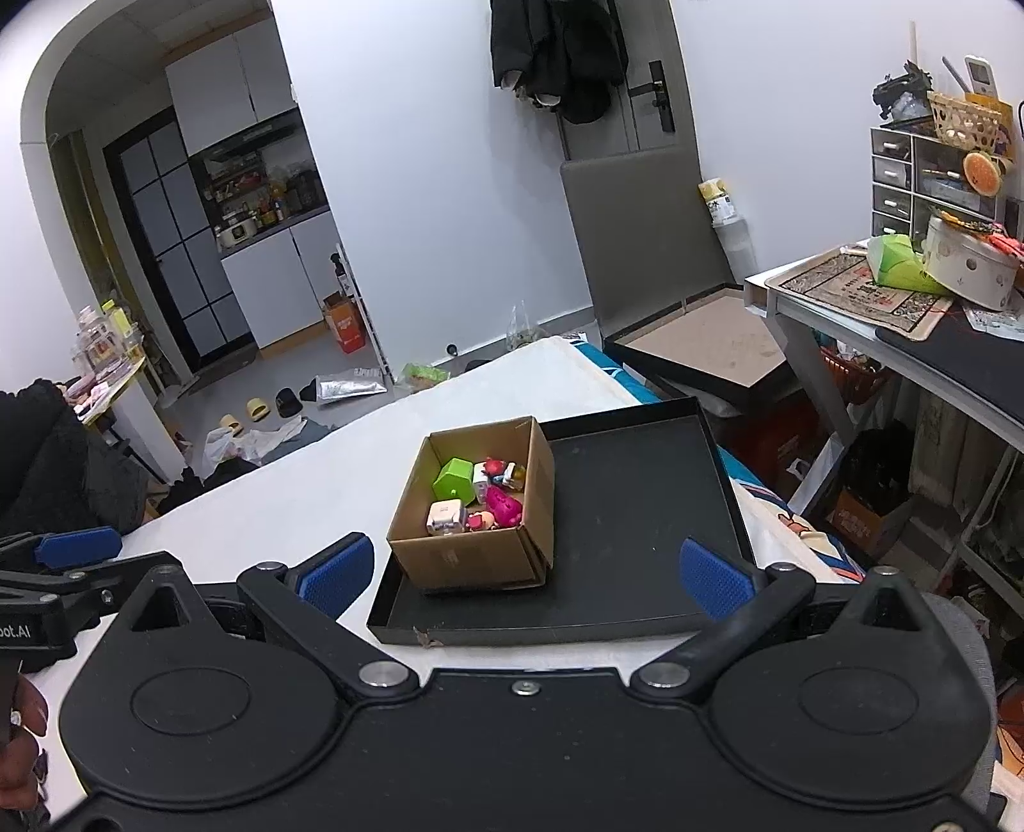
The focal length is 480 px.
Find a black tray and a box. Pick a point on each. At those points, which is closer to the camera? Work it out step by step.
Black tray: at (641, 480), depth ≈ 61.5 cm
Box: at (499, 559), depth ≈ 47.8 cm
Comparison: 47.8 < 61.5
Closer: box
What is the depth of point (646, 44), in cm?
98.3
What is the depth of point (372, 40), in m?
1.22
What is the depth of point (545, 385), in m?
0.87
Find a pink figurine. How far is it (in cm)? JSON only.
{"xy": [506, 509], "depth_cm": 58.0}
